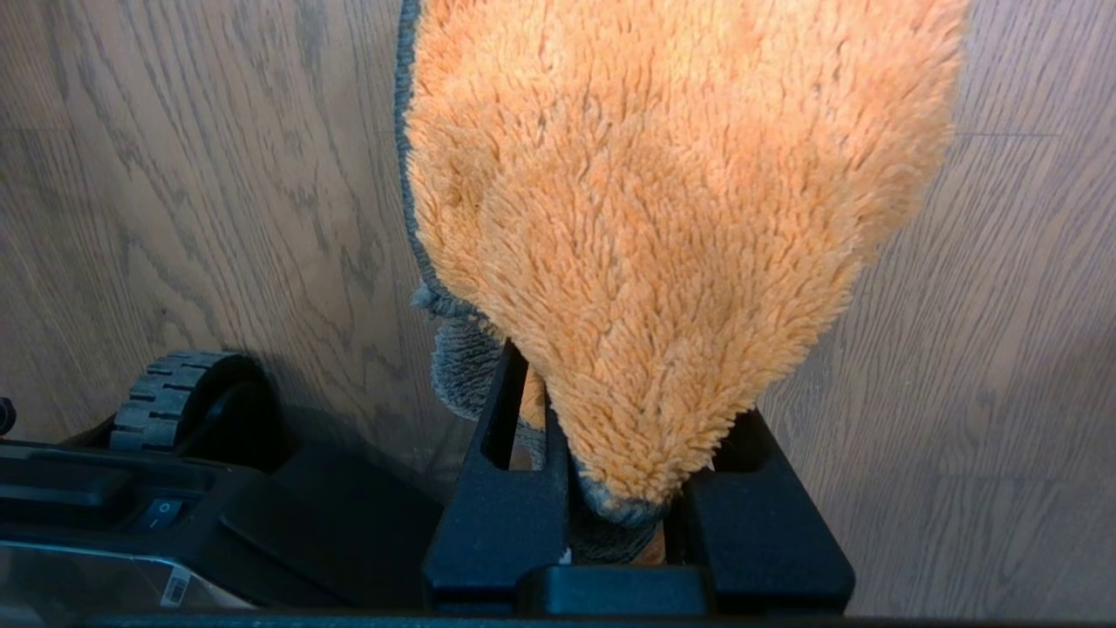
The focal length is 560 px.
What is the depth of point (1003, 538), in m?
0.54
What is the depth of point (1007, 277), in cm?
41.9
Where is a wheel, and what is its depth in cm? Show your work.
Position in the image: (187, 380)
Edge pixels: (154, 363), (197, 426)
Size in the image = √((197 - 154)² + (426 - 363)²) = 76 px
Actual size ≈ 6.3 cm
Depth = focal length · actual size / size in the image = 560 · 6.3 / 76 = 46.4 cm
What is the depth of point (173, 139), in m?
0.45
